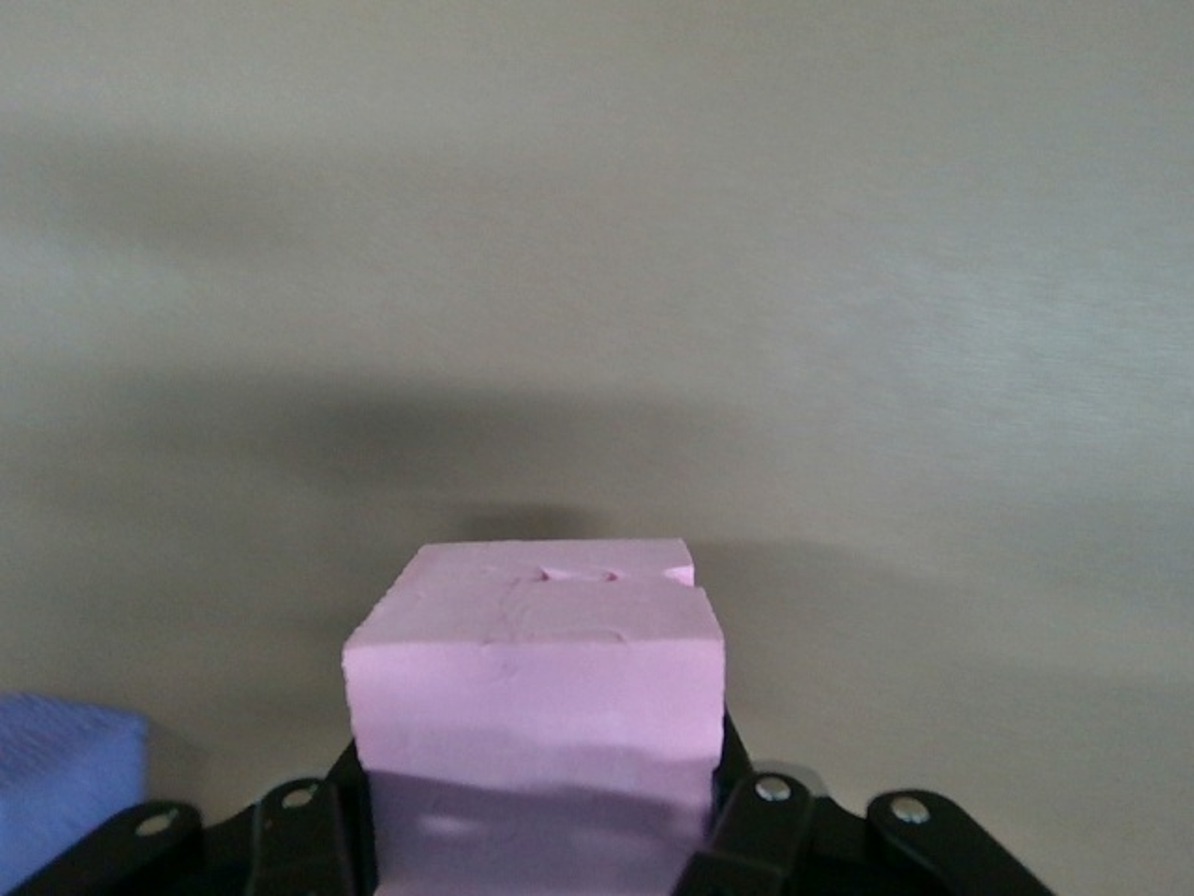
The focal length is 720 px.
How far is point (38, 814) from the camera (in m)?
0.246
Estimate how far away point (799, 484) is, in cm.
23.4
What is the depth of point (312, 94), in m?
0.246
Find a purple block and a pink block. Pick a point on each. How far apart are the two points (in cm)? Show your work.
Purple block: at (71, 756), depth ≈ 26.3 cm
Pink block: at (536, 682), depth ≈ 11.3 cm
Difference across the image ≈ 20.0 cm
Depth difference = 26.3 − 11.3 = 15.0 cm
Total distance = √(difference across the image² + depth difference²) = √(20.0² + 15.0²) = 25.0 cm
